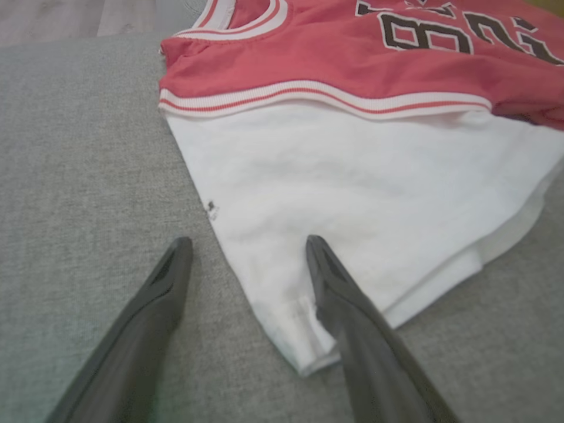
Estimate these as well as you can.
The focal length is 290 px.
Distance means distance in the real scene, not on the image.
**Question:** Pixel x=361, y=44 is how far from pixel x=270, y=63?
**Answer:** about 5.7cm

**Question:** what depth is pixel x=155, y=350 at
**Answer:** about 6.9cm

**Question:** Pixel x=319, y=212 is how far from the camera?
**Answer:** about 10.8cm

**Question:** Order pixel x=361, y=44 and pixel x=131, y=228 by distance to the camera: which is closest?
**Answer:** pixel x=131, y=228

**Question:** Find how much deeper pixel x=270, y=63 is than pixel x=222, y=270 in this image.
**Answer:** about 7.3cm

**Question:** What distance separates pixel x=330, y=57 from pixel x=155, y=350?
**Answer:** about 16.9cm

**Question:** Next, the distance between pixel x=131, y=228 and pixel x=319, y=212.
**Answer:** about 6.8cm

